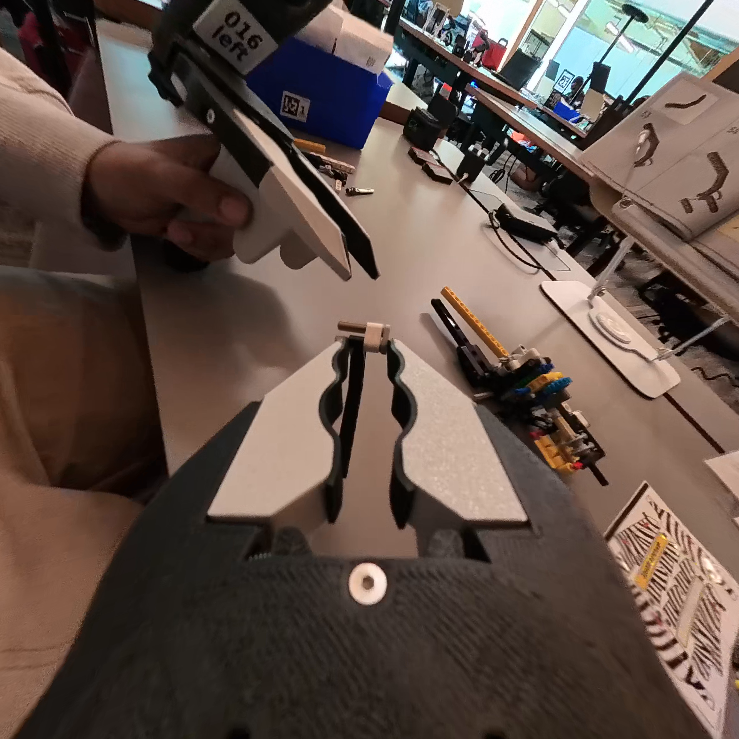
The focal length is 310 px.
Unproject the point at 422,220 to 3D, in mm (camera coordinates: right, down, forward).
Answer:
(81, -229, 475)

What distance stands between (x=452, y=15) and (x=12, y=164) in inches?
118.30

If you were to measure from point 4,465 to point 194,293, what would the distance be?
148 millimetres

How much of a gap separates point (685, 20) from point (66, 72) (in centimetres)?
727.4

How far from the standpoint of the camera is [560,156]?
5.042 ft

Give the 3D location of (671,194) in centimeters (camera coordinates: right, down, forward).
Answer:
(34.0, -19.7, 35.0)

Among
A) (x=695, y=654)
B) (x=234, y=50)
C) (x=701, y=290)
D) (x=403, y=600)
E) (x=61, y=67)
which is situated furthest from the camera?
(x=61, y=67)

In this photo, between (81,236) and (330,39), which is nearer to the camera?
(81,236)

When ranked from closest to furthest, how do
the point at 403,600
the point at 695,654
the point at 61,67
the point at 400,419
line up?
the point at 403,600, the point at 400,419, the point at 695,654, the point at 61,67

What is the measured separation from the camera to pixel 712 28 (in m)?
4.126

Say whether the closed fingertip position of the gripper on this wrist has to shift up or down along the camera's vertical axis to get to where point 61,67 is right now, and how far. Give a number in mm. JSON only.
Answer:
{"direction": "up", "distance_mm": 529}

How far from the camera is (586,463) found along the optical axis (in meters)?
0.230

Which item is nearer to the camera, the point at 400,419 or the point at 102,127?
the point at 400,419

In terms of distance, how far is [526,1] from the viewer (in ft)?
16.059

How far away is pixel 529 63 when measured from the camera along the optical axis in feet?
8.241

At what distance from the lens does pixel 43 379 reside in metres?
0.211

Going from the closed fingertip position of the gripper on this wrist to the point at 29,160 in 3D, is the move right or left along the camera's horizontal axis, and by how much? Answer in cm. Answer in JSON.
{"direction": "left", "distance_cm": 20.3}

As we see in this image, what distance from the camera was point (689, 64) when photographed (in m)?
4.215

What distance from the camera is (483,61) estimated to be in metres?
4.347

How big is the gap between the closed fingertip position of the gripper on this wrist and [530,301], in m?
0.388

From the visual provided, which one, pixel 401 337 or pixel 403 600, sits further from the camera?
pixel 401 337

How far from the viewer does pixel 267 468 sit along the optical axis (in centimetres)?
7.3

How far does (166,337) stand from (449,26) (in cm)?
336.4

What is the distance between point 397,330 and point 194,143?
201 mm

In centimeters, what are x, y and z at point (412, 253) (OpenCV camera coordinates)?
(5.5, -14.9, 39.8)

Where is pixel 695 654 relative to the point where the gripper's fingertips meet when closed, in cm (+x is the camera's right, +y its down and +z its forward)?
(22.4, 21.0, 6.0)
